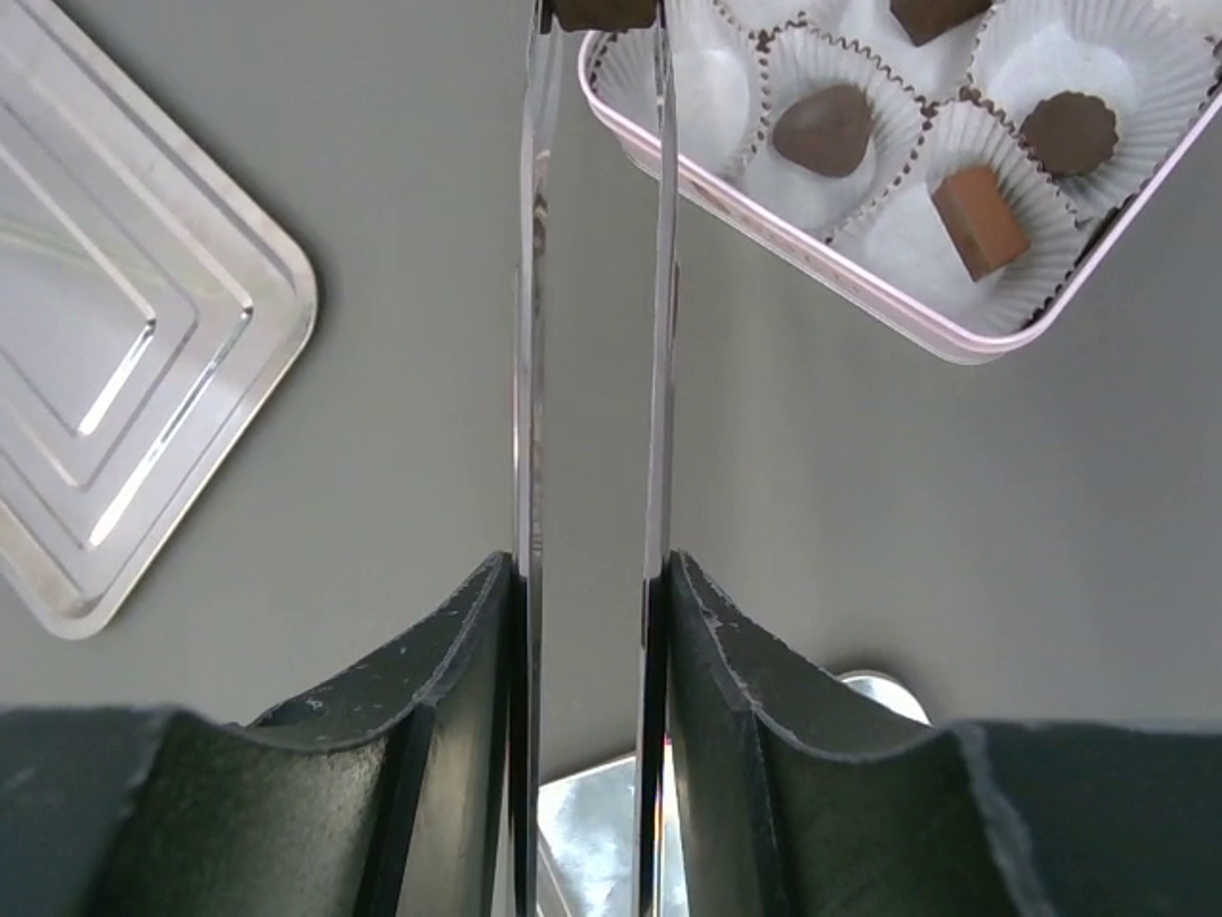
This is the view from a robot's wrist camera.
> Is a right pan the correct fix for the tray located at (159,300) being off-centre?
No.
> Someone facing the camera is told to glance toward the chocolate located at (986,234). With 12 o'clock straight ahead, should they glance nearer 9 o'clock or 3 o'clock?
9 o'clock.
